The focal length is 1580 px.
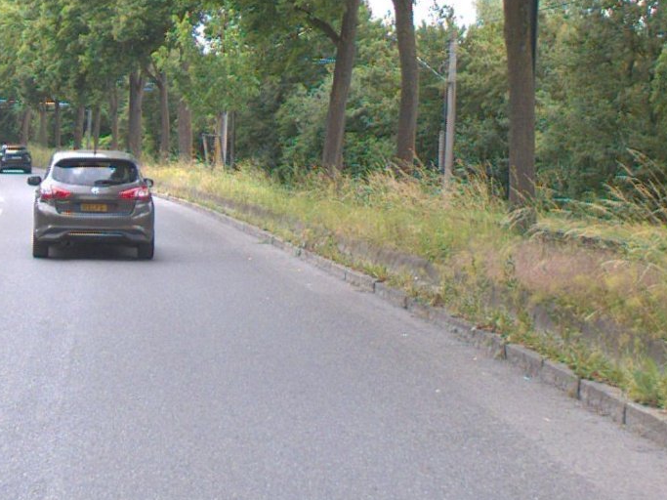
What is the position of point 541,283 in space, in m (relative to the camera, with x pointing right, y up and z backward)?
(1.66, -0.25, -12.88)

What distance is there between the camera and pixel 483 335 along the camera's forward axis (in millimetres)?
13469

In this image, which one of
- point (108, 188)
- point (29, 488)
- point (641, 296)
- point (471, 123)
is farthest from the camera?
point (471, 123)

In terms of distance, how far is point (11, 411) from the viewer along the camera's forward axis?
9.38m

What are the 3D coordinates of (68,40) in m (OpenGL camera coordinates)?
(-12.12, 9.15, -71.33)

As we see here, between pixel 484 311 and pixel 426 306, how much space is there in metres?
1.93

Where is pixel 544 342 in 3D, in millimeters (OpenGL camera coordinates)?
(1557, -643, -11950)

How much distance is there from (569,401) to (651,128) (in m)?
44.8

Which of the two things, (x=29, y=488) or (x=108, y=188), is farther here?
(x=108, y=188)

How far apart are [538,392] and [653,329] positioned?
876 mm

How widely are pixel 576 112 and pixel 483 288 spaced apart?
1751 inches

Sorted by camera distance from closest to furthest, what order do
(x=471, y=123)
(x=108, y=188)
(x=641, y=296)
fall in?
(x=641, y=296) < (x=108, y=188) < (x=471, y=123)

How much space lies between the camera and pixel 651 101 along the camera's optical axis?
55.6 m

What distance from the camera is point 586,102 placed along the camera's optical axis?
184 ft

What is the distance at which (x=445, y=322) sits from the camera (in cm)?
1504

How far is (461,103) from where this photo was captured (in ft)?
240

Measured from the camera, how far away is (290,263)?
2278 centimetres

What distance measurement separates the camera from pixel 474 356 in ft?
41.3

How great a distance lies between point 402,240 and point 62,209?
4.90 metres

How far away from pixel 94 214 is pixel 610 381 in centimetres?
1214

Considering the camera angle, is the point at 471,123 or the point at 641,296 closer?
the point at 641,296

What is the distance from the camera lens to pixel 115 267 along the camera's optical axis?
20.9 meters
